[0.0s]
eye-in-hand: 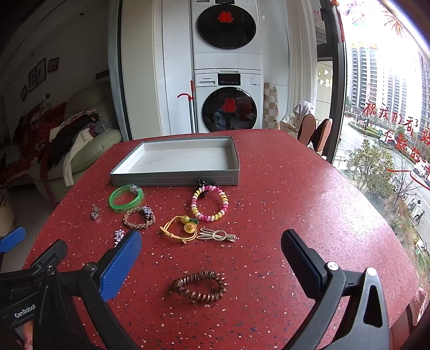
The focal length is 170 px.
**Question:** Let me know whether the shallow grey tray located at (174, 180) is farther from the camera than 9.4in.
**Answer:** yes

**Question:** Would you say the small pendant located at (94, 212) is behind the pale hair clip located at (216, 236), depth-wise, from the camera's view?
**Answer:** yes

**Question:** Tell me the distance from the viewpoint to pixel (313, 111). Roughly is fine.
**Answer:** 37in

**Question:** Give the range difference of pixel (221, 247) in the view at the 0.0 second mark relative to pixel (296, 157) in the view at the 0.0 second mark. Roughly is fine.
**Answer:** -9in

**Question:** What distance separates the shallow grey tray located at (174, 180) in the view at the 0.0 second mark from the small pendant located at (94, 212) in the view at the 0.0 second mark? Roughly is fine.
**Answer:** 7in

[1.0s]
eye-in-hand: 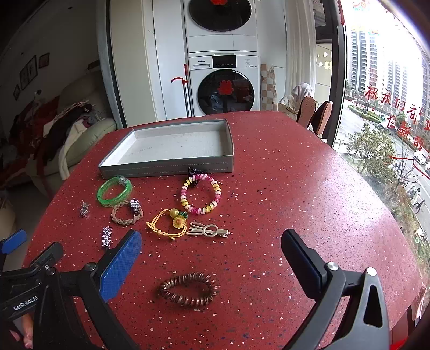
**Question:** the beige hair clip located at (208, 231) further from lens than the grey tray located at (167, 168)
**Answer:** no

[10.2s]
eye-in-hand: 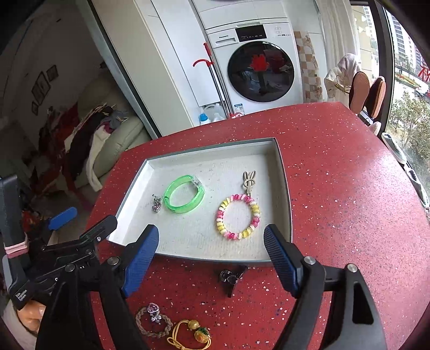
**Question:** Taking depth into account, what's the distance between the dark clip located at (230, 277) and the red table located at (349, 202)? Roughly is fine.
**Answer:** 8in

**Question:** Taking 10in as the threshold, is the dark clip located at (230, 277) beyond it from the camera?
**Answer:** no

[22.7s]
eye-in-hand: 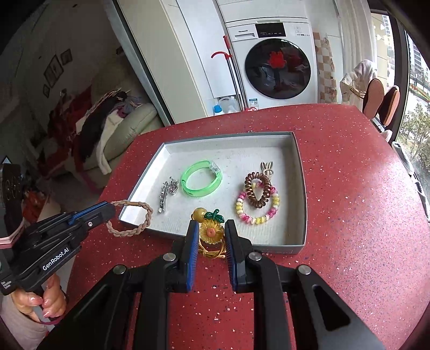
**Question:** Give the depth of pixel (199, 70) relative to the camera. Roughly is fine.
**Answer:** 38in

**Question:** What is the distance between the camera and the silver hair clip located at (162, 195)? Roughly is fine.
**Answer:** 11in

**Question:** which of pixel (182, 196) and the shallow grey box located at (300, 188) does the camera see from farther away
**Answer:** pixel (182, 196)

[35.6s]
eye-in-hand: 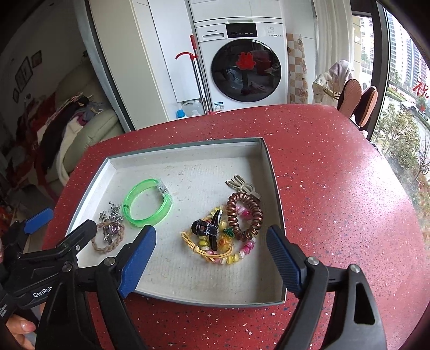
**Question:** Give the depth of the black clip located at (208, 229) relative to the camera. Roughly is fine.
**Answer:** 6in

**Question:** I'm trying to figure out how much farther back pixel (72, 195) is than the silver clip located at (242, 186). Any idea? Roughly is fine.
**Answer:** 3in

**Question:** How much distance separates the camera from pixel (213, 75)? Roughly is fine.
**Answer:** 38in

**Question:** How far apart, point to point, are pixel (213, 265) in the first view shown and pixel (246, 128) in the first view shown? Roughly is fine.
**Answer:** 56in

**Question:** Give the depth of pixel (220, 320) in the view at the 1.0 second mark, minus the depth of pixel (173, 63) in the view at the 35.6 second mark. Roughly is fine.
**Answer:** -32in

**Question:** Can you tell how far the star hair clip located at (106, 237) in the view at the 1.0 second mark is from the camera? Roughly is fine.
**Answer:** 8in

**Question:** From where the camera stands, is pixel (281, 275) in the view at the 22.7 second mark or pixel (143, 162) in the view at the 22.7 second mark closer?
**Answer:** pixel (281, 275) in the view at the 22.7 second mark

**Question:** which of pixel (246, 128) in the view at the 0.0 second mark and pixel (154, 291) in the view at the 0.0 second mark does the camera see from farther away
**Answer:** pixel (246, 128) in the view at the 0.0 second mark

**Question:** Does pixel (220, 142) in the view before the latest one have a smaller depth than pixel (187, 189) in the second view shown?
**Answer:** no

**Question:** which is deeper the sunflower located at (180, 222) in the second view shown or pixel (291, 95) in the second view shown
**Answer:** pixel (291, 95) in the second view shown

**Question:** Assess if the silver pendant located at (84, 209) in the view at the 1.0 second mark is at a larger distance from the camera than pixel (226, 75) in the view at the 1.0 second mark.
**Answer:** no

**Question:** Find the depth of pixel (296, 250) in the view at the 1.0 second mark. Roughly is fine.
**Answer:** 3in

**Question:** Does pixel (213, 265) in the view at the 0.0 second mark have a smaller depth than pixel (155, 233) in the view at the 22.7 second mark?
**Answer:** yes

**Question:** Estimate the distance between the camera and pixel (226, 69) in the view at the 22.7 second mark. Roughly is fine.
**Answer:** 40in

